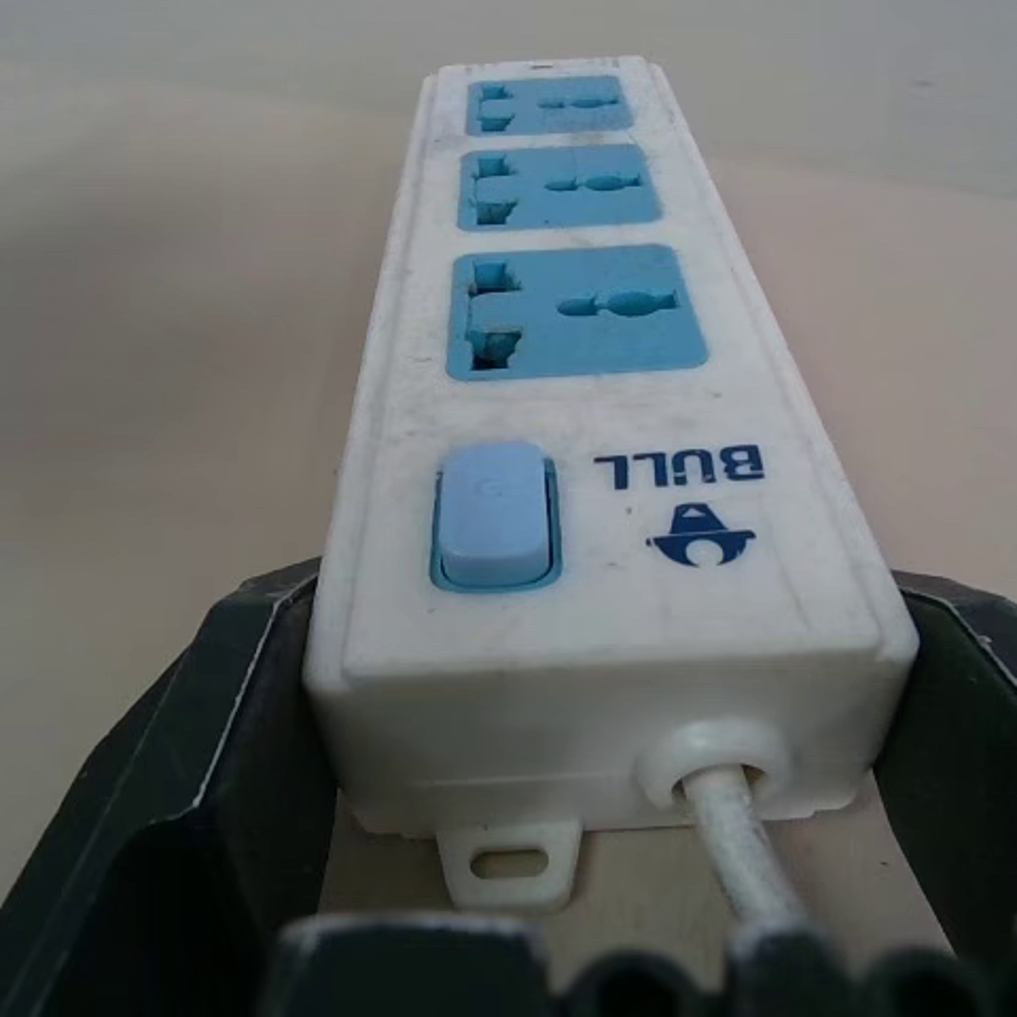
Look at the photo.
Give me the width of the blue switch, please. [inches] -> 0.4 inches
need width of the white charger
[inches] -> 2.2 inches
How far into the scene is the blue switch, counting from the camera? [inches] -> 3.0 inches
